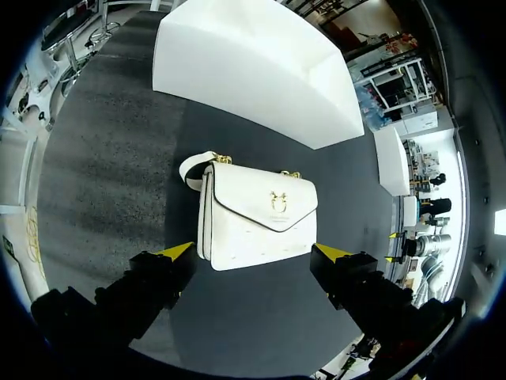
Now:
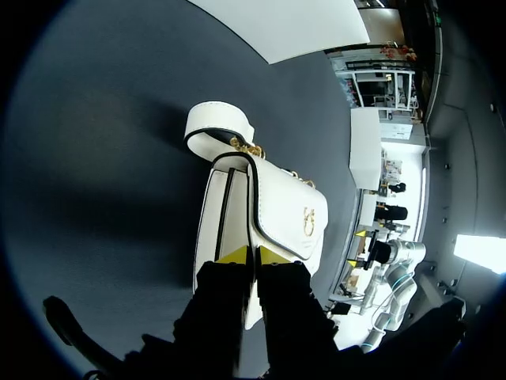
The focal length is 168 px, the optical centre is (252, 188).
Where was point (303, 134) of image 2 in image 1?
[339, 180]
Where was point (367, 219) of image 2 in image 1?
[410, 220]
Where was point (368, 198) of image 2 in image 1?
[408, 200]
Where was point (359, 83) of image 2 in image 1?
[378, 87]
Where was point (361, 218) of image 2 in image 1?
[405, 221]
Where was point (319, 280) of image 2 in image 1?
hidden
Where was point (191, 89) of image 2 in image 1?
hidden
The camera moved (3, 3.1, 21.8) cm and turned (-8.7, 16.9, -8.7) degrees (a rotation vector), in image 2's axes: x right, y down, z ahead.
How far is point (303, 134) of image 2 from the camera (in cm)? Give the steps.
In image 1: (339, 180)
Lens distortion: too large to triangulate
Estimated depth ≈ 28.6 cm
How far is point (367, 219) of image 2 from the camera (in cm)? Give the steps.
In image 1: (410, 220)
Lens distortion: too large to triangulate
Estimated depth ≈ 144.1 cm
